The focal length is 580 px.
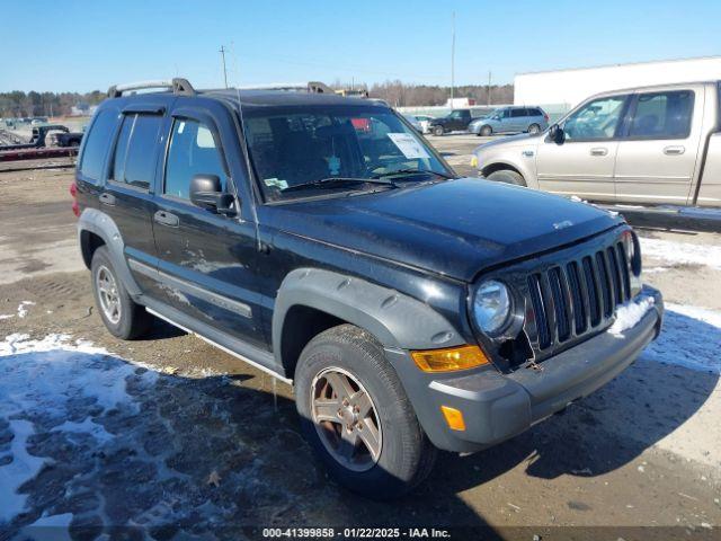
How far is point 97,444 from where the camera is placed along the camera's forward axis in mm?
3500

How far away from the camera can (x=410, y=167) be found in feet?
13.2

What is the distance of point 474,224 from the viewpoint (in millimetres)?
2869

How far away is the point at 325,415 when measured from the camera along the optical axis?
121 inches

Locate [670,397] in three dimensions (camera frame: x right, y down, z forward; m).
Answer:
(2.05, 0.84, 3.86)

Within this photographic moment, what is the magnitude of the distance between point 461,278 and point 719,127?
682cm

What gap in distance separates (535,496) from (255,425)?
1.72 m

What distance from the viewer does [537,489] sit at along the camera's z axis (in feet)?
9.91

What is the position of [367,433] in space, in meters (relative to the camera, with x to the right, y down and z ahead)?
(0.04, 0.80, 2.86)

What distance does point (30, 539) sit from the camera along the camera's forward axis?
108 inches

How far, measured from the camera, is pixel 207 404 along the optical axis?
3.97 metres

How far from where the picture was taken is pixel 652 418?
143 inches

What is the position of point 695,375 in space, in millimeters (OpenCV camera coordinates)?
(2350, 738, 4094)

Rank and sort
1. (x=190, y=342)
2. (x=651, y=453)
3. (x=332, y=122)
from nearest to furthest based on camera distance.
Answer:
1. (x=651, y=453)
2. (x=332, y=122)
3. (x=190, y=342)

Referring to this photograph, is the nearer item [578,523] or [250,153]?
[578,523]

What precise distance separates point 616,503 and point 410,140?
2685mm

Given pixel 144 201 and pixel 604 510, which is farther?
pixel 144 201

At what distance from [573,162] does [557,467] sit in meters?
6.38

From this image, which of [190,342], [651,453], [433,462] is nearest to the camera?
[433,462]

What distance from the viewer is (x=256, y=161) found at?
11.3 ft

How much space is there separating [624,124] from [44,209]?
11.6 metres

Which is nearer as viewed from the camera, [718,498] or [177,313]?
[718,498]

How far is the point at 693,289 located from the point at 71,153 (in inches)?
875
